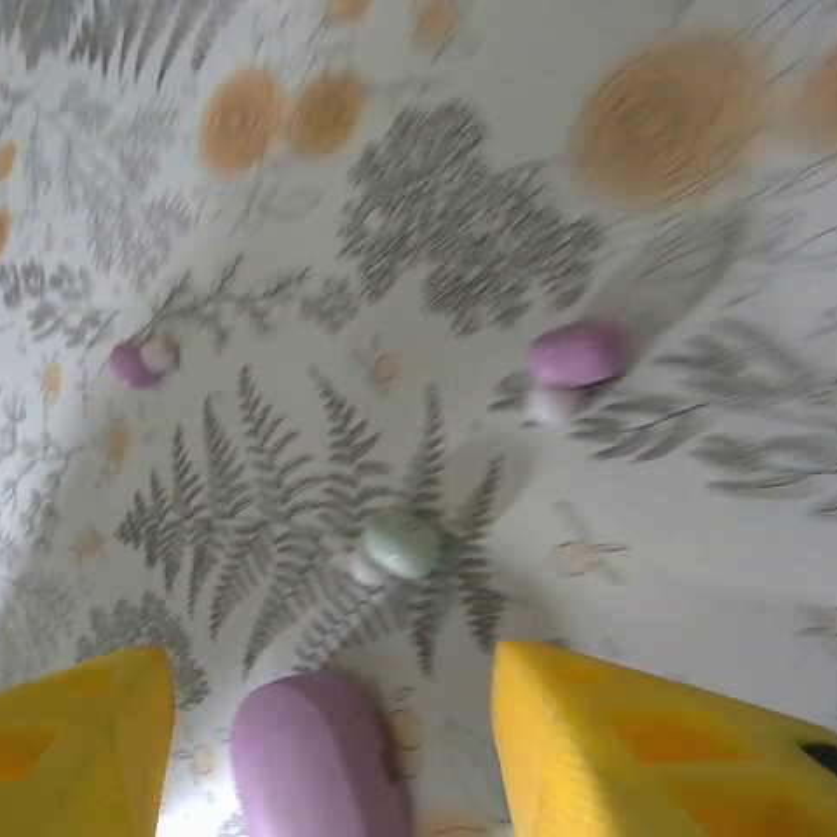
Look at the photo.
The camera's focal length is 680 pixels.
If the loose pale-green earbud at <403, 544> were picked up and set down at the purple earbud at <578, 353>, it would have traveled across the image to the right.
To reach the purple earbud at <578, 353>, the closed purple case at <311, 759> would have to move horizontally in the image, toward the right.
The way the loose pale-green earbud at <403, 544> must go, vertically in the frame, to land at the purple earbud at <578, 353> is up.
